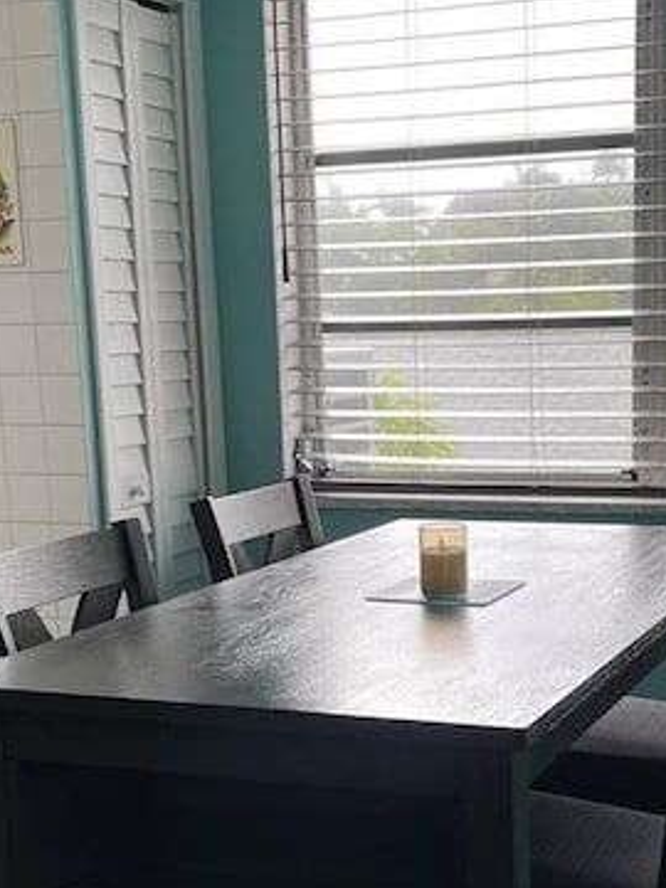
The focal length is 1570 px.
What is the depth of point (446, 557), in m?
2.498
